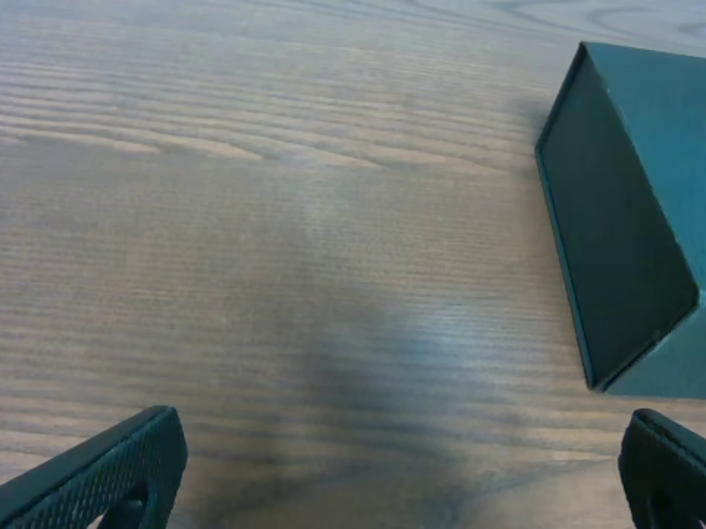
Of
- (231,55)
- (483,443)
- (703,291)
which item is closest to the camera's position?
(703,291)

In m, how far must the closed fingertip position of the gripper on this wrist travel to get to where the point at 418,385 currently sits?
0.13

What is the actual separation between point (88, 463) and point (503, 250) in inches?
9.33

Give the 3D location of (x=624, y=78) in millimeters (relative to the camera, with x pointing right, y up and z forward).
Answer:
(142, 97, 236)

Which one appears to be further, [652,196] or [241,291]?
[241,291]

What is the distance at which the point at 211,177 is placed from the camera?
291mm

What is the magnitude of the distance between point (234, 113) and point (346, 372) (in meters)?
0.20

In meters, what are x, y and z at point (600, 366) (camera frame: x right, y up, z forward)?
(0.118, -0.049, 0.217)

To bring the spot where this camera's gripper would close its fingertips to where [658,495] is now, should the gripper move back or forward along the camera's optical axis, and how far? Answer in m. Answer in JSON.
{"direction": "back", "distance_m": 0.017}

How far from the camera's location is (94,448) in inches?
3.06

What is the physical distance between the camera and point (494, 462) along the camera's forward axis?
0.654ft

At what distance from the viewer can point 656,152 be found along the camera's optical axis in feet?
0.65

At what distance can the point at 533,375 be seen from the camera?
224mm

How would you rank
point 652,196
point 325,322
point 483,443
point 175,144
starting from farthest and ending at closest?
point 175,144, point 325,322, point 483,443, point 652,196

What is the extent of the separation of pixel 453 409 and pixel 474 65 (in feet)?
0.97

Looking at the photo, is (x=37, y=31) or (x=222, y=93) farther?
(x=37, y=31)

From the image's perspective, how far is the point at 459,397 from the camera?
0.708 ft

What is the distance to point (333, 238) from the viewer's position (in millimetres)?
268

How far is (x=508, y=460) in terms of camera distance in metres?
0.20

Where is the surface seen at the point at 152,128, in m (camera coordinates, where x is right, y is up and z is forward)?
(-0.126, 0.086, 0.313)

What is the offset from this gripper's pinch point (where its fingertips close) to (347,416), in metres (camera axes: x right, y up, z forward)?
(-0.010, -0.032, 0.114)

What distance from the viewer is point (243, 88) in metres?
0.34

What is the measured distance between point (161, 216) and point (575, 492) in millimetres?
246

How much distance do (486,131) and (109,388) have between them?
27.7cm

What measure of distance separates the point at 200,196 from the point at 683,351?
0.25 metres

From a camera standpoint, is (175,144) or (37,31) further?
(37,31)

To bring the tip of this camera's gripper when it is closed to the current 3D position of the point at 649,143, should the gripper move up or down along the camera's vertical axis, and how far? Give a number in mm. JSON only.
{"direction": "up", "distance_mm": 89}
